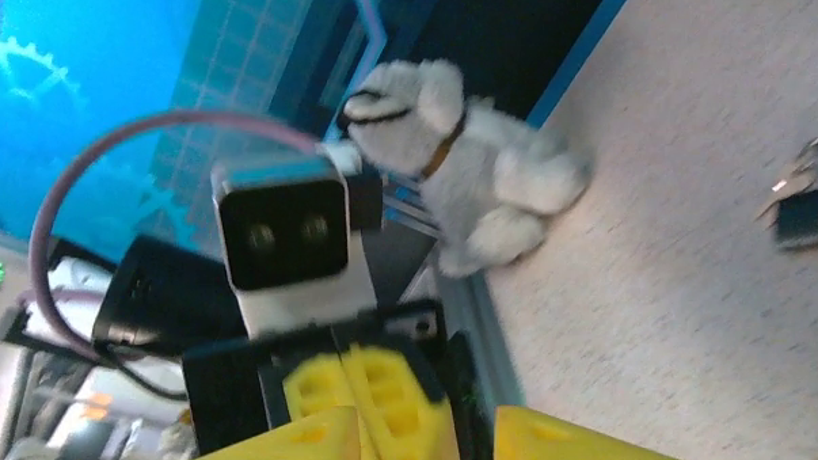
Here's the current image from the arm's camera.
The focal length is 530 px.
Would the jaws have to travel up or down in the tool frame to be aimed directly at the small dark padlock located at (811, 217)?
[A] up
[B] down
[B]
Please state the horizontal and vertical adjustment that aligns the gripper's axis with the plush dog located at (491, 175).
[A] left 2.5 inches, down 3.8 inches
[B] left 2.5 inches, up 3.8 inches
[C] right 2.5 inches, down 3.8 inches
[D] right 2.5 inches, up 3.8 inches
[C]
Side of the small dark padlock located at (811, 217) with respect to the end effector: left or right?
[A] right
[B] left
[A]
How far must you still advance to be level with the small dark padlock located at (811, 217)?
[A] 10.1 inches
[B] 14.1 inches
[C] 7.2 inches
[C]
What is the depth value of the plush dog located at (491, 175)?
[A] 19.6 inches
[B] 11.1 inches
[A]
